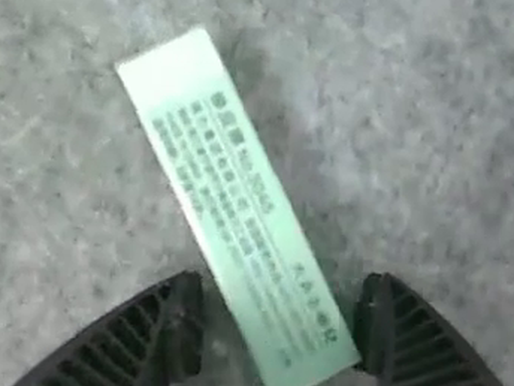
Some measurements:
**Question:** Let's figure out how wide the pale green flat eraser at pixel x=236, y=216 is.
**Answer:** approx. 1.7 centimeters

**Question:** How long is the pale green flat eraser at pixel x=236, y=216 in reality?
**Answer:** approx. 6.5 centimeters

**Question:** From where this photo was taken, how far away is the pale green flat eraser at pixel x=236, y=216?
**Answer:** approx. 11.6 centimeters

